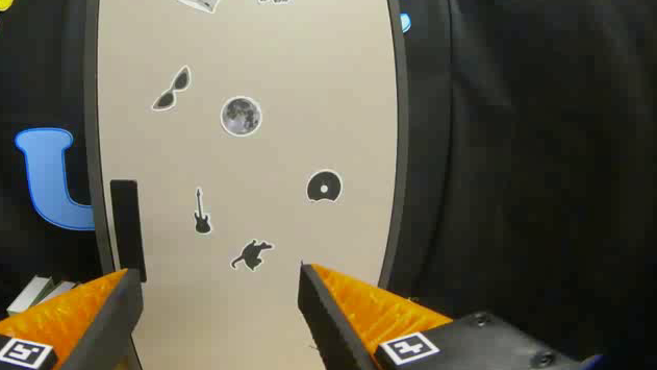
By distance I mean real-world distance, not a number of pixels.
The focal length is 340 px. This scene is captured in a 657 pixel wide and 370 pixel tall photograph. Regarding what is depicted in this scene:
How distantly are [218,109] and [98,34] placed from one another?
0.180 m

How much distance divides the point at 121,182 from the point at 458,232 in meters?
1.288

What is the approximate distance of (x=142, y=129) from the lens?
0.332m

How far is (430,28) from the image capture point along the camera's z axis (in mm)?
1145

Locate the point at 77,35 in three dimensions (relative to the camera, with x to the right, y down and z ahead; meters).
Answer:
(-0.622, -0.429, 0.614)

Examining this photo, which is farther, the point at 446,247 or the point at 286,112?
the point at 446,247

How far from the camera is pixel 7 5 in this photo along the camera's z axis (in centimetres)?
48.2

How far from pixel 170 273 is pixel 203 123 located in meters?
0.224

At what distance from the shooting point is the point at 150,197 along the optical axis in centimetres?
35.6

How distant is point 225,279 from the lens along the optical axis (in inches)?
16.35

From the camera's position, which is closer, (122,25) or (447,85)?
(122,25)

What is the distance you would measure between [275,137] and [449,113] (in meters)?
1.064

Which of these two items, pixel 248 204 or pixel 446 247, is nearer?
pixel 248 204

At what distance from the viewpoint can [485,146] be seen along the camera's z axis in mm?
1214

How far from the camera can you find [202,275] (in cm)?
40.4

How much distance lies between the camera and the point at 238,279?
421 millimetres

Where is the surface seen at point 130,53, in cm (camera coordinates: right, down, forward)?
(-21.5, -16.6, 30.5)

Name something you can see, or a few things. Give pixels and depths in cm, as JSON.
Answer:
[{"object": "closed cabinet door", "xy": [248, 155], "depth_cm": 37.8}]
